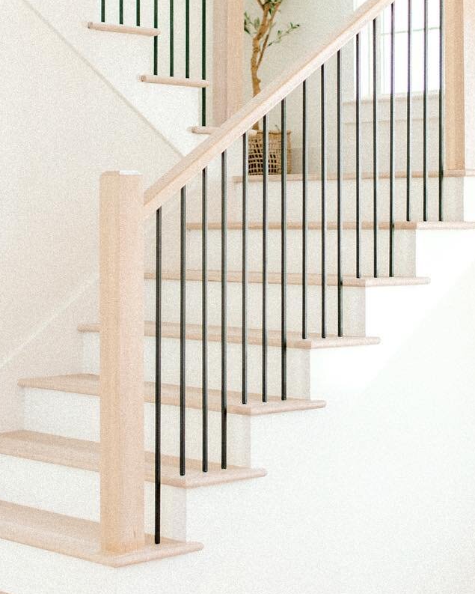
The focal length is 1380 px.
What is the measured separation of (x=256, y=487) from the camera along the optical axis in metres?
3.77

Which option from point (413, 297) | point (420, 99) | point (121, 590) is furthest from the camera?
point (420, 99)

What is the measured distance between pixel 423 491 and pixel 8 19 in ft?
6.90

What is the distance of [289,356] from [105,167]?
133cm

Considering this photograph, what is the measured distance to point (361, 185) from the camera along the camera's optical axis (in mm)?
5092

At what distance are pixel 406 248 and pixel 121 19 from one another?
5.48 ft

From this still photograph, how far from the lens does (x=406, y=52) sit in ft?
21.3

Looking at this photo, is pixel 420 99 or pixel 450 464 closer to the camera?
pixel 450 464

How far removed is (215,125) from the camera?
5383 millimetres

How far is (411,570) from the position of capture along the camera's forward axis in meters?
4.21

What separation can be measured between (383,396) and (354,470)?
0.24m

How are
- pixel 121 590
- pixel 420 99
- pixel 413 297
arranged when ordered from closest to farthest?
pixel 121 590
pixel 413 297
pixel 420 99

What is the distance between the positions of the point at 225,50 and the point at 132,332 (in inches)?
84.9

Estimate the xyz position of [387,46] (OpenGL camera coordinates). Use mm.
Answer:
(752, 1250, -6846)

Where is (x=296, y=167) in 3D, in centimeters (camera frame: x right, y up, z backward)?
(29, 64, -679)

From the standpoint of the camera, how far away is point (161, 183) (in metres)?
3.59

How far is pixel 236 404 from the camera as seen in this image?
3849 mm

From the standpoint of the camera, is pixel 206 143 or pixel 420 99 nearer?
pixel 206 143

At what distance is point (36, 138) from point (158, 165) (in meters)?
0.55

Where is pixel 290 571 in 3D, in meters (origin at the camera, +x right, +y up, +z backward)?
(0.15, -0.76, -3.86)

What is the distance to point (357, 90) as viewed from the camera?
3.96m

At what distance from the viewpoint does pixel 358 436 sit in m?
4.05
